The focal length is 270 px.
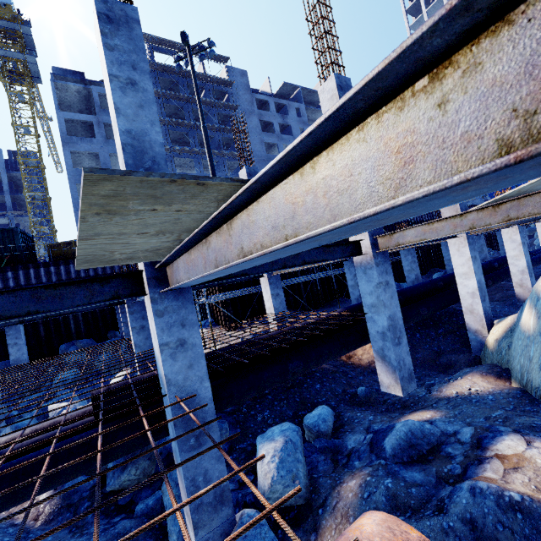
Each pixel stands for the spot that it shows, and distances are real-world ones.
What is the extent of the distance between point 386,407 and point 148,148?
8.31 metres

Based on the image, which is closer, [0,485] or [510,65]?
[510,65]

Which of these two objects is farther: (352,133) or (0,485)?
(0,485)

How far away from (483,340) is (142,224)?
37.1 ft

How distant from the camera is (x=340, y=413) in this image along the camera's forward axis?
7379 mm

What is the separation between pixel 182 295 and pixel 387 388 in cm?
562

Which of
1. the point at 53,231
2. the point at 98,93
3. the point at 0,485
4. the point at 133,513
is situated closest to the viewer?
the point at 0,485

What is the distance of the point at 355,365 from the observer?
1038cm

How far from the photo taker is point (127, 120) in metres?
4.00

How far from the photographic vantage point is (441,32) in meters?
0.63

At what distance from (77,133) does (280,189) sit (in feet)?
153

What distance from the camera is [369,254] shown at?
259 inches

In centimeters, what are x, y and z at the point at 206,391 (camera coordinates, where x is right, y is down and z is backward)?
(-96, 183, -408)

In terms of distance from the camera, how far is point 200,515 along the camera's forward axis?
3816 millimetres

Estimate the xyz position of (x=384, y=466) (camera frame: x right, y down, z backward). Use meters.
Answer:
(1.98, 3.40, -4.70)

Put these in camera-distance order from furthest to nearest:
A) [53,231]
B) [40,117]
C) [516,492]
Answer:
[40,117] → [53,231] → [516,492]

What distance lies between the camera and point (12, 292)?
130 inches

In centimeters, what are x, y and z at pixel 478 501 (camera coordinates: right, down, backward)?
(255, 283, -331)

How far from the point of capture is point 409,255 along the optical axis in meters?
16.1

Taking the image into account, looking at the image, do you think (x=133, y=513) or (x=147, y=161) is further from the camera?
(x=133, y=513)

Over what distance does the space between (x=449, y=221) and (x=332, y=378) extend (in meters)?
6.06

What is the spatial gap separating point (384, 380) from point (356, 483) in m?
2.75

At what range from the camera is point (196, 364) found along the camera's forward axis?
405 centimetres
